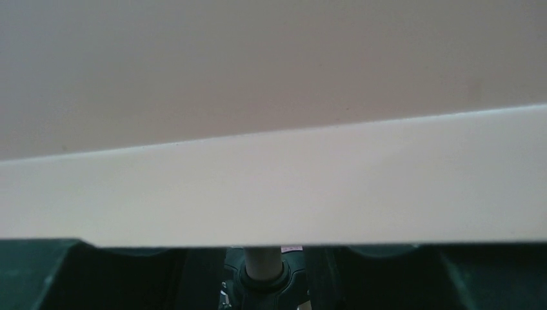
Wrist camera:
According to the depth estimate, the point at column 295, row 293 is 5 inches from the camera.
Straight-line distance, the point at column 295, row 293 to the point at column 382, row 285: 4 inches.
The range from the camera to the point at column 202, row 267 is 3 inches.
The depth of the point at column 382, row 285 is 2 inches.
